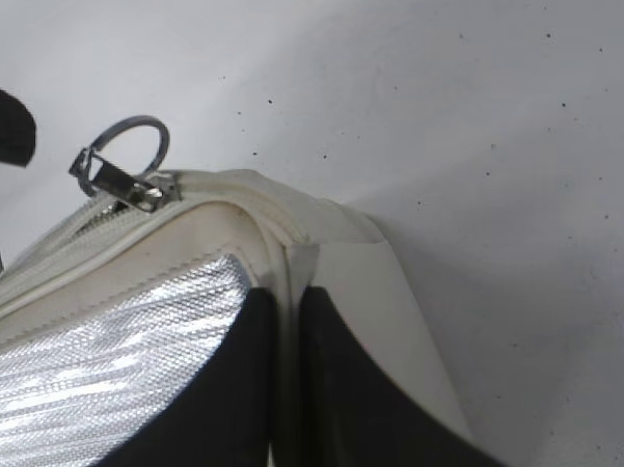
Q: Estimate the camera's range to the bag at (286, 378).
A: 10.2 cm.
